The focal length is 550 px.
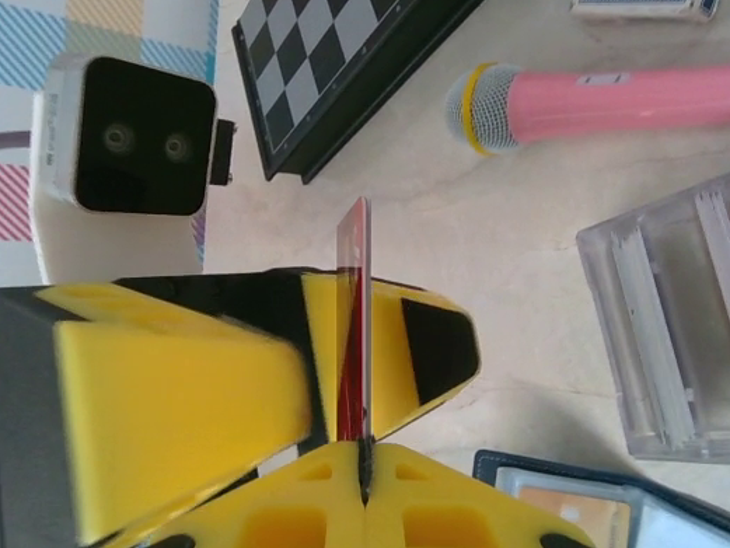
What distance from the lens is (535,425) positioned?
329 millimetres

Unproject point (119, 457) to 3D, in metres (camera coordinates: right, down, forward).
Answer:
(-0.038, 0.029, 0.085)

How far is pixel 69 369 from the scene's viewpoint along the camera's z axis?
0.284 ft

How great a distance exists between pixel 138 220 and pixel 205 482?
0.341 ft

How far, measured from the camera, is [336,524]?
6.5cm

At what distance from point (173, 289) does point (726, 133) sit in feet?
0.808

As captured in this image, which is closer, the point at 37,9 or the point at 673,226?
the point at 673,226

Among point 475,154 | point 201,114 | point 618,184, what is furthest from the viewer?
point 475,154

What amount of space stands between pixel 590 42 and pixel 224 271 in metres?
0.487

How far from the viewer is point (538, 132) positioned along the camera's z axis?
0.289m

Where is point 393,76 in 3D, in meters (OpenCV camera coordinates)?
(0.021, -0.147, 0.408)

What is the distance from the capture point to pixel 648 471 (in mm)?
279

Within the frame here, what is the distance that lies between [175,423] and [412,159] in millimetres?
346

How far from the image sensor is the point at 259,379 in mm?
90

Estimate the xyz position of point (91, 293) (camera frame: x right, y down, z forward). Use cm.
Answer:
(-5.6, 0.4, 11.2)

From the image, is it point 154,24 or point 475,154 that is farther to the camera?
point 154,24

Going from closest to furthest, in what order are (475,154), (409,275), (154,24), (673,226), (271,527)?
(271,527)
(673,226)
(475,154)
(409,275)
(154,24)

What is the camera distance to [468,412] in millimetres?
370

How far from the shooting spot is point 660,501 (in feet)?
0.878

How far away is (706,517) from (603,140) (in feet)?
0.622

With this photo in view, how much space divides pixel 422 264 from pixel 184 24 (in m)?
0.530

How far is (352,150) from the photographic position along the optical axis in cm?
46.6

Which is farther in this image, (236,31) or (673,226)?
(236,31)
